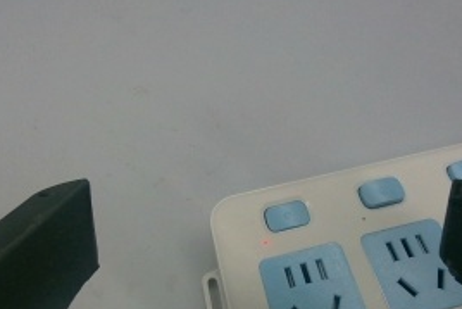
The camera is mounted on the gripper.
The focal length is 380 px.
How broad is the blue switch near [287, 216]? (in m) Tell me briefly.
To fit around the blue switch near [287, 216], the fingers should spread 0.012 metres.
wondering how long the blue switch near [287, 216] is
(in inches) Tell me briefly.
The real-world length of the blue switch near [287, 216] comes to approximately 0.7 inches.
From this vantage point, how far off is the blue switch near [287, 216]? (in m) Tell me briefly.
Relative to the camera, the blue switch near [287, 216] sits at a depth of 0.157 metres.
